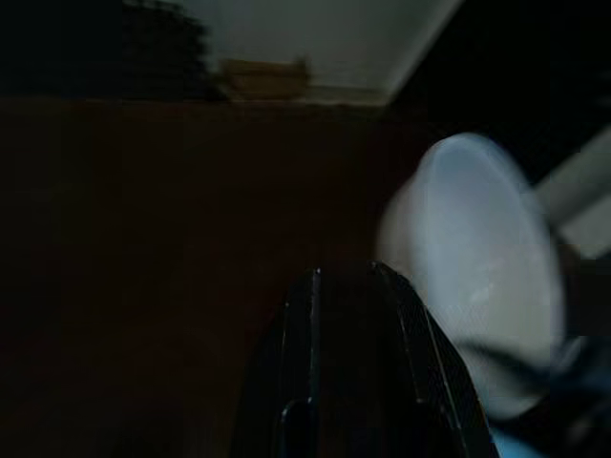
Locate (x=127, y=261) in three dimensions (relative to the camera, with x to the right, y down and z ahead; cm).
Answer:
(-12.5, 2.4, 26.8)

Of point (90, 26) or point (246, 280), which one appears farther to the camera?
point (90, 26)

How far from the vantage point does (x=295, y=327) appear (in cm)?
7.8

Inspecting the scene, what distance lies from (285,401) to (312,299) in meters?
0.03

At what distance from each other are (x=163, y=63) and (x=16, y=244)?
873mm

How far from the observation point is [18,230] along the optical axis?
0.808ft

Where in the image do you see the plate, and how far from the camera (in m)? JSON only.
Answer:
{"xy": [478, 278], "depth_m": 0.276}

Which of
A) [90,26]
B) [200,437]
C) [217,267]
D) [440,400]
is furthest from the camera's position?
[90,26]

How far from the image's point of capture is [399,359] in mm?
72

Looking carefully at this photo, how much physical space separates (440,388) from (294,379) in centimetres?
2.5

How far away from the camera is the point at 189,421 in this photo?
0.22 metres

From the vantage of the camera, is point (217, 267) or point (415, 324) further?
point (217, 267)

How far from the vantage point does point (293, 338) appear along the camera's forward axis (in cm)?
7.5

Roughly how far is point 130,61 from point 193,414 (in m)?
0.94

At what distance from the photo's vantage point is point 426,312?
0.269 feet

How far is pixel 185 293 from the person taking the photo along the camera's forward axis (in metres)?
0.28

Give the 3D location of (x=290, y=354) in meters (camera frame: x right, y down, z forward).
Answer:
(-0.003, 0.023, 0.072)

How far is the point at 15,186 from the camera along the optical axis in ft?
0.86
